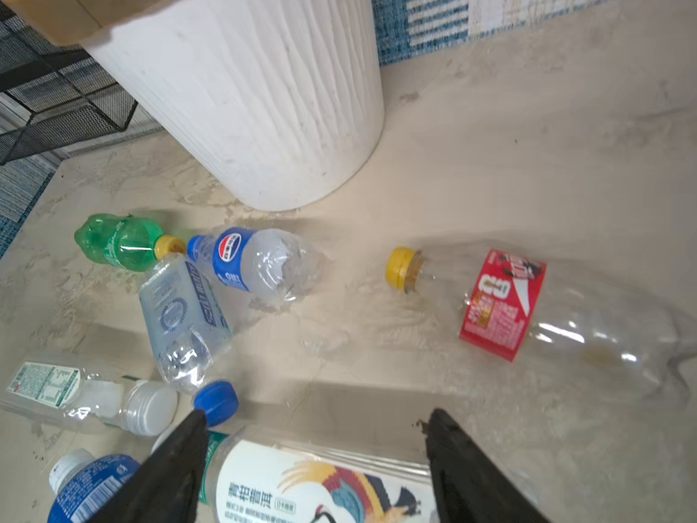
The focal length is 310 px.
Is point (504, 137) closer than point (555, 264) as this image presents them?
No

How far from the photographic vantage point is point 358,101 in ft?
0.935

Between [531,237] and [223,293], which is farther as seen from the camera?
[223,293]

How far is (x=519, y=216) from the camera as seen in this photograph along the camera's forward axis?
26.7cm

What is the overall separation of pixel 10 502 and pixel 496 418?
0.467m

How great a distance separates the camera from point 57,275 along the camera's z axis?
0.425 meters

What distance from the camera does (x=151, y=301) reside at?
26.9 centimetres

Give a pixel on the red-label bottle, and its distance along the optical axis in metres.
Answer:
[499,305], 0.184 metres

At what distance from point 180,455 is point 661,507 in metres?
0.240

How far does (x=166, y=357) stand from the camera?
24.0 cm

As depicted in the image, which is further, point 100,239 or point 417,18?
point 417,18

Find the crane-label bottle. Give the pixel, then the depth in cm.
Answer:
(312, 490), 16.2 cm

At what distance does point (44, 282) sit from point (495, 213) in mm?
616

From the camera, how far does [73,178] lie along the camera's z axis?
55.0 centimetres

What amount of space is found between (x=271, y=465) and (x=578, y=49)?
437mm

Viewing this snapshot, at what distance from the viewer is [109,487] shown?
205mm

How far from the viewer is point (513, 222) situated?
26.7 centimetres

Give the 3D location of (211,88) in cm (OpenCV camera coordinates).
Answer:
(-9.8, -11.5, 20.8)

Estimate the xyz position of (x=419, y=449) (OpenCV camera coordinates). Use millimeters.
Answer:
(46, 119, 214)
